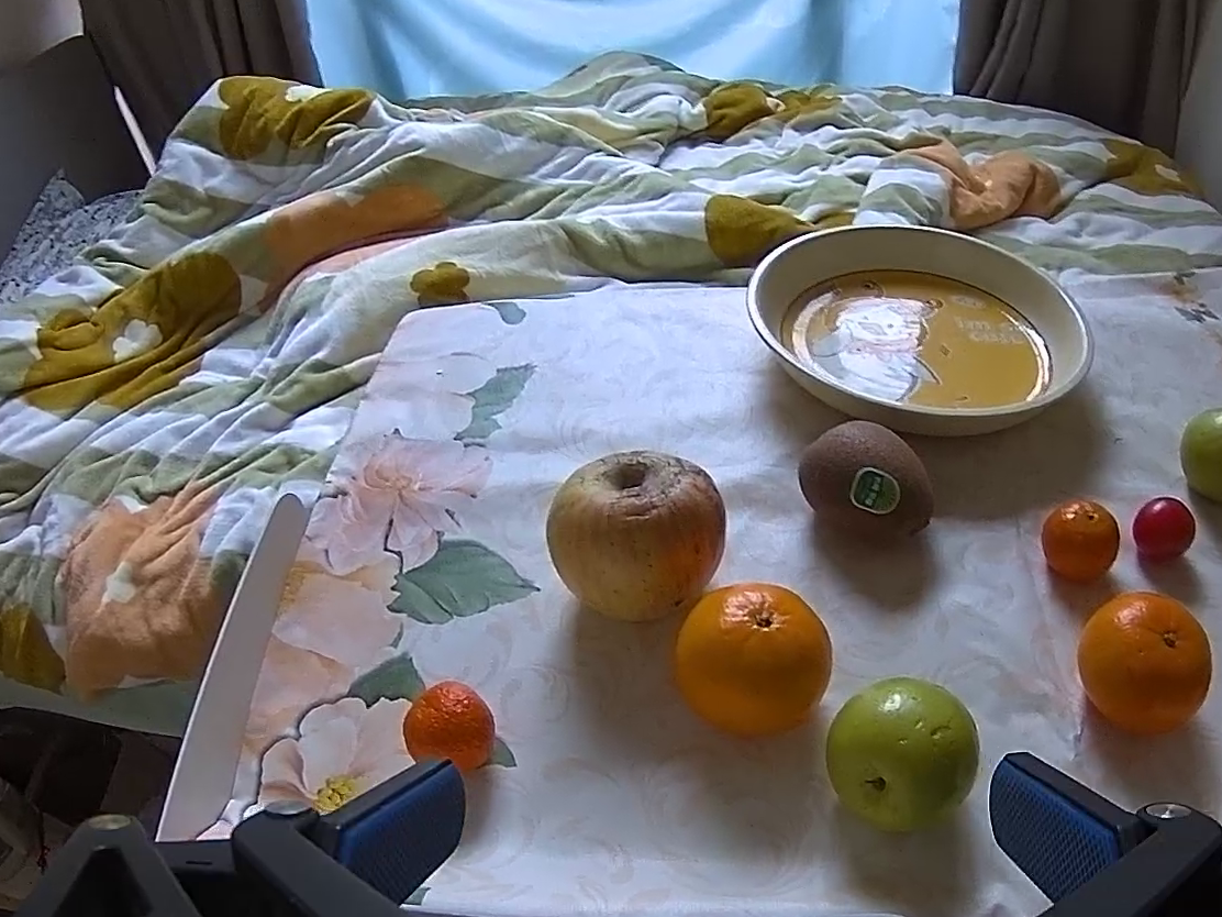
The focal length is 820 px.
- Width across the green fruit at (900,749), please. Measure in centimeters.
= 5
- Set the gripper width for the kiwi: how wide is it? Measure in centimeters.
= 6
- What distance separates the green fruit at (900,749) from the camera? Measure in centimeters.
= 25
